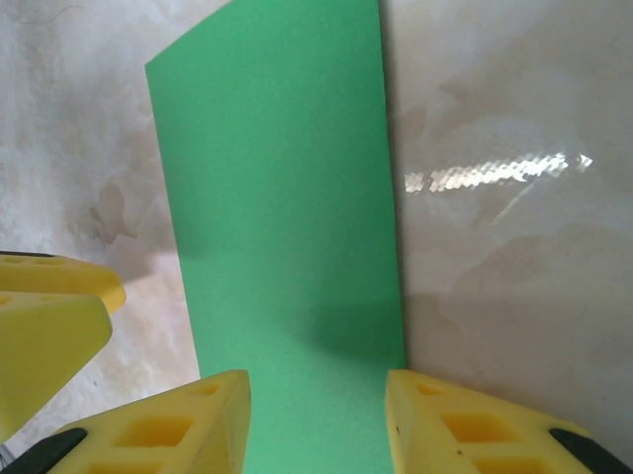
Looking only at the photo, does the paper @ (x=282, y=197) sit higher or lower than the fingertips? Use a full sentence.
The paper @ (x=282, y=197) is higher in the photo.
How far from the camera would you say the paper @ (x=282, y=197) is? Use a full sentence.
Seen from the camera, the paper @ (x=282, y=197) lies at a depth of 0.11 metres.
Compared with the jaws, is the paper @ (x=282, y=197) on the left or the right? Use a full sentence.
Horizontally, the paper @ (x=282, y=197) is offset from the gripper to the left.
